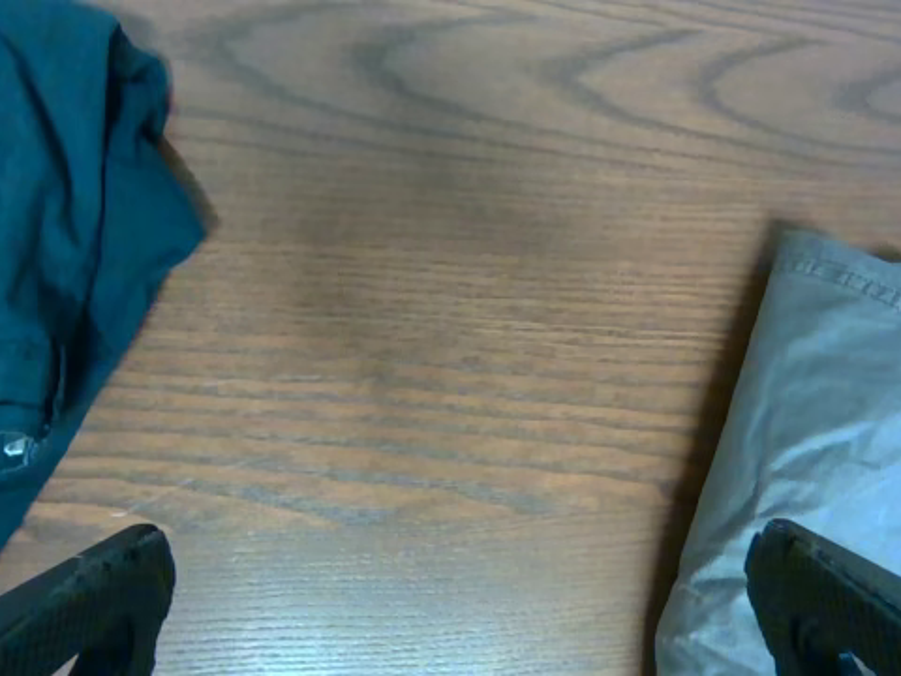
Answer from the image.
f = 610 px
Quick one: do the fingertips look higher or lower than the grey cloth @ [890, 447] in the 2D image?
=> lower
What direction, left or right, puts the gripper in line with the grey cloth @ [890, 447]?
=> right
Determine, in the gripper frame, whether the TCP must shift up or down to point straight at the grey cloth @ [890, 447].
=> down
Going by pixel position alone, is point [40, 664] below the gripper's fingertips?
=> yes
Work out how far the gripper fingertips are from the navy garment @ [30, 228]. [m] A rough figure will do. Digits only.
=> 0.24
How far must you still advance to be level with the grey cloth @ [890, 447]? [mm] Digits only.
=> 163
